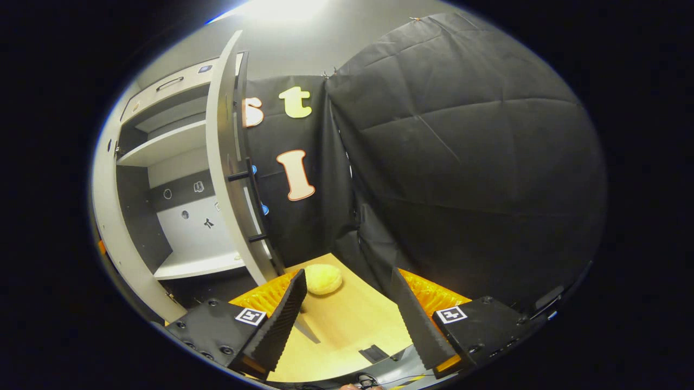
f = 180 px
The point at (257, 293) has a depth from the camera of 9.2 centimeters.
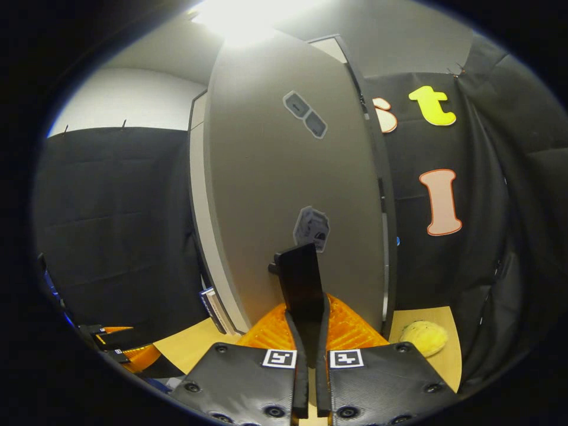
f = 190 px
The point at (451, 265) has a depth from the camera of 56.1 centimeters.
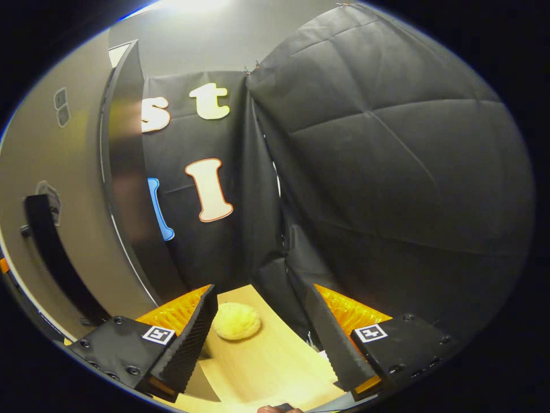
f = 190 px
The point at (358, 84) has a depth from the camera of 34.4 centimeters.
